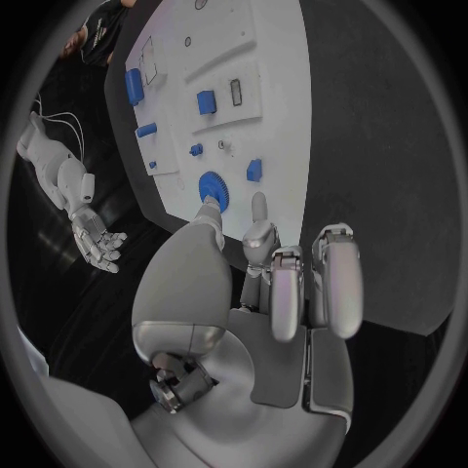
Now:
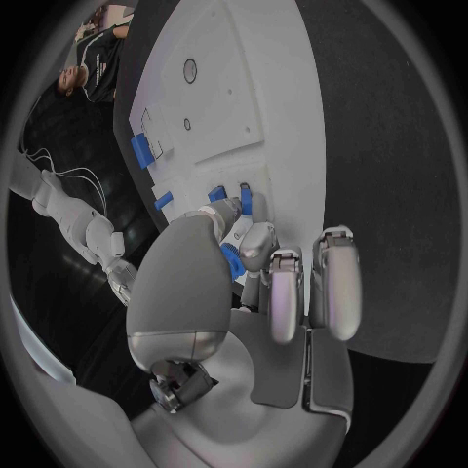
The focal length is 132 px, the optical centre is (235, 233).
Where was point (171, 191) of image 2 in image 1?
[155, 122]
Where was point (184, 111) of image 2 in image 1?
[188, 32]
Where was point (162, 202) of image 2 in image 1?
[143, 131]
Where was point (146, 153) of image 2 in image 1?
[137, 87]
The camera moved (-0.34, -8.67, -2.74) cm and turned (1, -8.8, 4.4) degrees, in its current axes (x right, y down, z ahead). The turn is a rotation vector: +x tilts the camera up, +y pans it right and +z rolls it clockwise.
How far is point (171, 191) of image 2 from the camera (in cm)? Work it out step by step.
Match in image 1: (155, 122)
Lens distortion: too large to triangulate
Depth ~ 23.9 cm
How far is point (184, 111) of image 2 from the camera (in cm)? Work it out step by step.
Match in image 1: (188, 32)
Lens distortion: too large to triangulate
Depth ~ 12.6 cm
